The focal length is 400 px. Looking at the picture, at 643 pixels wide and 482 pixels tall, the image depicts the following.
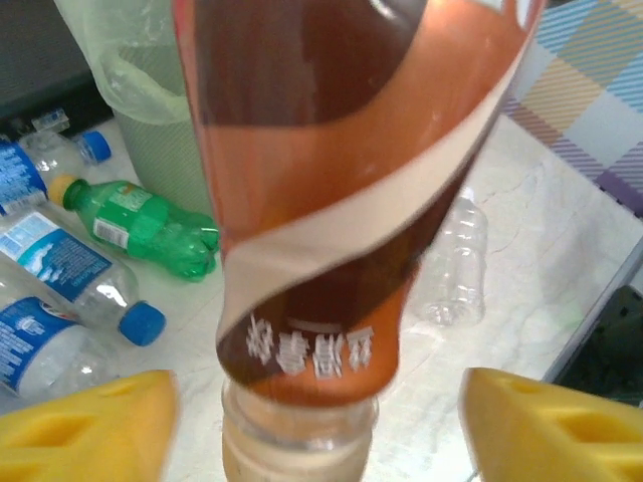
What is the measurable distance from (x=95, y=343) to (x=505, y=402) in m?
0.293

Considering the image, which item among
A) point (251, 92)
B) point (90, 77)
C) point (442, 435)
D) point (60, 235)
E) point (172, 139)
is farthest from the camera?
point (90, 77)

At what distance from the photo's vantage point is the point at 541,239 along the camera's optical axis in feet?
1.612

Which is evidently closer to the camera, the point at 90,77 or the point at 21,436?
the point at 21,436

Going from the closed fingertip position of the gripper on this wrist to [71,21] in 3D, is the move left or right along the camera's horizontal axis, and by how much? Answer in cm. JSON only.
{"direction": "left", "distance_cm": 12.0}

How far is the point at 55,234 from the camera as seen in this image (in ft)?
1.035

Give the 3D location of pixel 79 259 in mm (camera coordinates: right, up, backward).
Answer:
(-185, -14, -306)

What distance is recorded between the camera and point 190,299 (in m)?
0.363

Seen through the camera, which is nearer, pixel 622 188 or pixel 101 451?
pixel 101 451

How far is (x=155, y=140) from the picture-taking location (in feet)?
1.002

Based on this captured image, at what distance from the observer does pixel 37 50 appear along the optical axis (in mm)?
398

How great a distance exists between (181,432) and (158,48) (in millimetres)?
270

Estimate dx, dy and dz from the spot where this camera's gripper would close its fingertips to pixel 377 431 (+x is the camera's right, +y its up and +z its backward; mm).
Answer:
(51, -125, -240)

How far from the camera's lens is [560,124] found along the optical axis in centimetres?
64.0

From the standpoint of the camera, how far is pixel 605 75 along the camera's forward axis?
1.860ft

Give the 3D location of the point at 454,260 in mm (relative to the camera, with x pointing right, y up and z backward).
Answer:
(157, -21, -446)

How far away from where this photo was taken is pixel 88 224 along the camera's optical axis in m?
0.340

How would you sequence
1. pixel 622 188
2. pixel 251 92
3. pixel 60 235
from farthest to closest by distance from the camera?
pixel 622 188 > pixel 60 235 > pixel 251 92

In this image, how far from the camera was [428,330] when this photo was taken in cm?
39.3

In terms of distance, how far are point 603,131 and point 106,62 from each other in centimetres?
68.4

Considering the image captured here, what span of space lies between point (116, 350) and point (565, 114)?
70.6 cm

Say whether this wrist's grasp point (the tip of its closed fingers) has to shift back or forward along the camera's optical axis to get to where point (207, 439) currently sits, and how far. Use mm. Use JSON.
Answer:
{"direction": "forward", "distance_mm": 213}

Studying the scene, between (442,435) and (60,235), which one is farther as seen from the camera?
(442,435)

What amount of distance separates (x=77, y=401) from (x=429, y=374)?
1.133 feet

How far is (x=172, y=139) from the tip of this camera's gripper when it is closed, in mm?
254

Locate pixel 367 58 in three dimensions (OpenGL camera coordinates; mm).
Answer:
(7, 24, -51)

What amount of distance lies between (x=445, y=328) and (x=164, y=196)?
0.995ft
